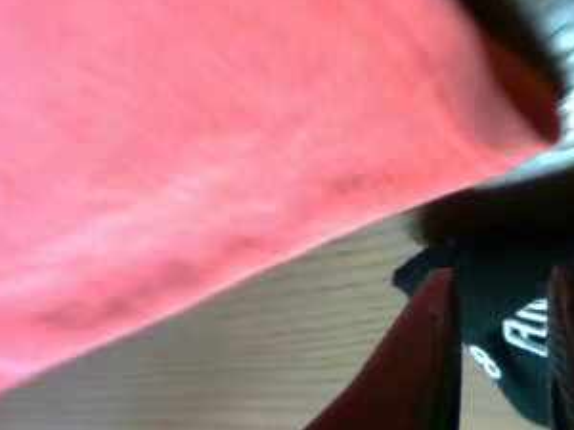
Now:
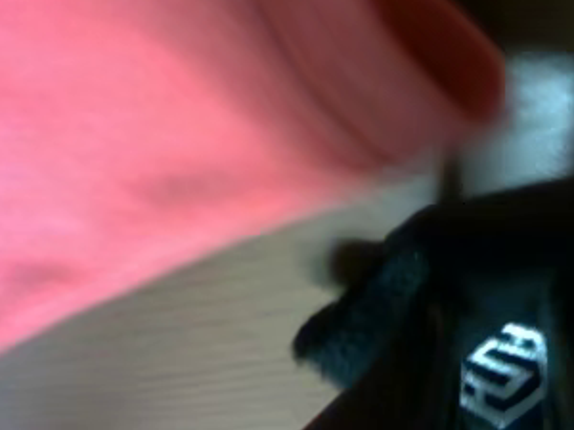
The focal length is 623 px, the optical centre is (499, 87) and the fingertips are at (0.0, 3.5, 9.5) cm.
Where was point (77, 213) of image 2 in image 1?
[278, 200]
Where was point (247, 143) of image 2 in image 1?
[407, 155]
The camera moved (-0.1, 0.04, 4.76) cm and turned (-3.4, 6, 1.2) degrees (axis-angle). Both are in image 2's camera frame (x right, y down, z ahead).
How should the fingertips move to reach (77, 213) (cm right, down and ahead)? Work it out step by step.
In image 1: (278, 200)
Lens distortion: small
With the camera's turn undone = (278, 200) rotated by (3.4, -6, -1.2) degrees = (206, 172)
Parallax in x = 206 − 77 = 129 px
Pixels from centre = 206 − 499 = -293 px
Depth = (focal length × move right − pixels from centre × move ahead) / parallax = (623 × (-0.1) − (-293) × 4.76) / 129 = (-62.3 − (-1394.68)) / 129 = 1332.38 / 129 = 10.3 cm
Right of the camera = (x − centre x) × depth / focal length = (77 − 499) × 10.3 / 623 = -7.0 cm
Down from the camera = (y − centre y) × depth / focal length = (213 − 87) × 10.3 / 623 = 2.1 cm
From the fingertips = (right, down, depth) − fingertips = (-7.0, 2.1, 10.3) − (0.0, 3.5, 9.5) = (-7.0, -1.4, 0.8) cm
Would closing now pinch that exact spot? no
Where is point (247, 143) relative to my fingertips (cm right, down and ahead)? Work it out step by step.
In image 1: (407, 155)
Lens distortion: small
With the camera's turn undone = (407, 155) rotated by (3.4, -6, -1.2) degrees = (341, 121)
Parallax in x = 341 − 247 = 94 px
Pixels from centre = 341 − 499 = -158 px
Depth = (focal length × move right − pixels from centre × move ahead) / parallax = (623 × (-0.1) − (-158) × 4.76) / 94 = (-62.3 − (-752.08)) / 94 = 689.78 / 94 = 7.3 cm
Right of the camera = (x − centre x) × depth / focal length = (247 − 499) × 7.3 / 623 = -3.0 cm
Down from the camera = (y − centre y) × depth / focal length = (143 − 87) × 7.3 / 623 = 0.7 cm
From the fingertips = (right, down, depth) − fingertips = (-3.0, 0.7, 7.3) − (0.0, 3.5, 9.5) = (-3.0, -2.8, -2.2) cm
Would closing now pinch that exact spot? no
